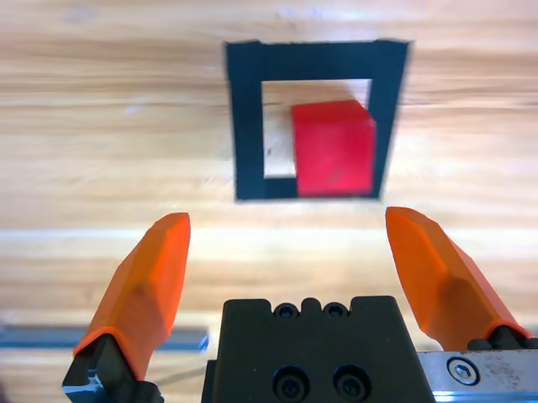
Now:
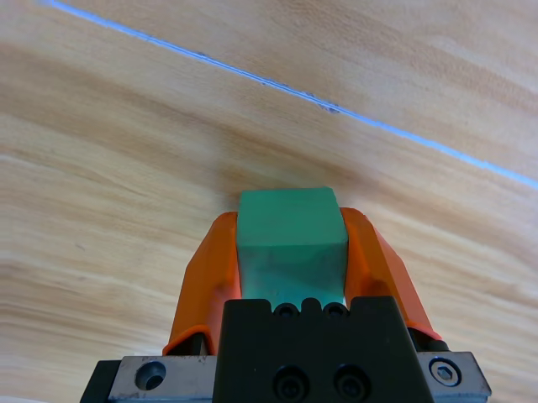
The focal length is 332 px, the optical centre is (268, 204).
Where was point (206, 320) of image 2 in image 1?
on the gripper
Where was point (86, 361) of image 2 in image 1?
[19, 146]
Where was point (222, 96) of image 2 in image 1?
out of view
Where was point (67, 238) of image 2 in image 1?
out of view
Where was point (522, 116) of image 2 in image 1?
out of view
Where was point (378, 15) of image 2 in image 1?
out of view
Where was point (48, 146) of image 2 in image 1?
out of view
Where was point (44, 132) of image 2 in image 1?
out of view
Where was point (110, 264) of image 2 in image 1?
out of view
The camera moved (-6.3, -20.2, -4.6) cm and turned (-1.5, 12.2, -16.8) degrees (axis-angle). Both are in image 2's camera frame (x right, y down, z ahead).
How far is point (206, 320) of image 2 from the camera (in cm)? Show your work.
Same point in image 1: it moves with the camera, so can't triangulate
Estimated depth ≈ 9.0 cm
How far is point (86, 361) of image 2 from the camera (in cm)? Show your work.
Same point in image 1: (19, 146)
Lens distortion: small
Without the rotation = (19, 146) rotated by (1.5, -12.2, 16.8) degrees = (-79, 27)
Parallax in y = 27 - 361 = -334 px
Pixels from centre = 27 - 204 = -177 px
Depth = (focal length × move down - pixels from centre × move ahead) / parallax = (332 × (-20.2) - (-177) × (-4.6)) / (-334) = (-6706.4 - 814.2) / (-334) = -7520.6 / (-334) = 22.5 cm
